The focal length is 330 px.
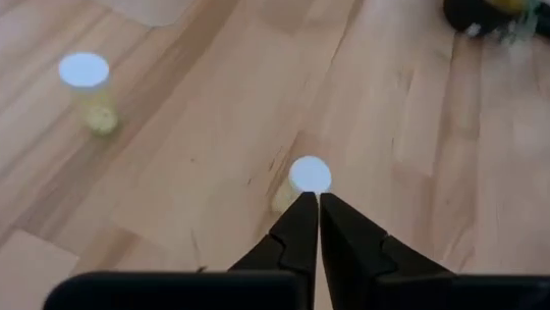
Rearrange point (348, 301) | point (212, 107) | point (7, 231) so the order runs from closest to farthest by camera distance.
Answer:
point (348, 301) → point (7, 231) → point (212, 107)

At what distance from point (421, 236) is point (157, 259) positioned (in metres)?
0.211

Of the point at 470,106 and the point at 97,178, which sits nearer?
the point at 97,178

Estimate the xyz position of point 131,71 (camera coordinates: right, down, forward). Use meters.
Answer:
(-0.118, -0.069, 0.276)

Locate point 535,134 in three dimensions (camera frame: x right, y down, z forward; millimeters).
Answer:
(314, -25, 379)

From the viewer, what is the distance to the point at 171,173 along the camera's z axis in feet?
0.811

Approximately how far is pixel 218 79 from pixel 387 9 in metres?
0.255

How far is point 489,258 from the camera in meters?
0.285

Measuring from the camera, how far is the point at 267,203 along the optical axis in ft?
0.842

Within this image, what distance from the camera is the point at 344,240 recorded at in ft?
0.241

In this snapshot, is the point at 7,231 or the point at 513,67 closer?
the point at 7,231

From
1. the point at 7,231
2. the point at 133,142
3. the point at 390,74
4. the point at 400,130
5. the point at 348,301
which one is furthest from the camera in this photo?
the point at 390,74

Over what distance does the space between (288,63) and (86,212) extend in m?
0.215

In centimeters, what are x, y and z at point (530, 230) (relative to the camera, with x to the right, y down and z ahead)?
(25.2, 7.5, 31.1)

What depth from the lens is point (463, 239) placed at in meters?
0.287

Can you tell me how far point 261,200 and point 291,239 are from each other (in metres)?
0.186

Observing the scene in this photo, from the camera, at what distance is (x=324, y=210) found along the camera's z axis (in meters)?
0.091

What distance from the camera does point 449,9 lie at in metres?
0.427

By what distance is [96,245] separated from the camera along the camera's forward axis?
0.215m

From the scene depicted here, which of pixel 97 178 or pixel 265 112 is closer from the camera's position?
pixel 97 178

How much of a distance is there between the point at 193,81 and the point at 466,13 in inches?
14.09

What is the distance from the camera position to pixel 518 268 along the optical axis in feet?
0.947
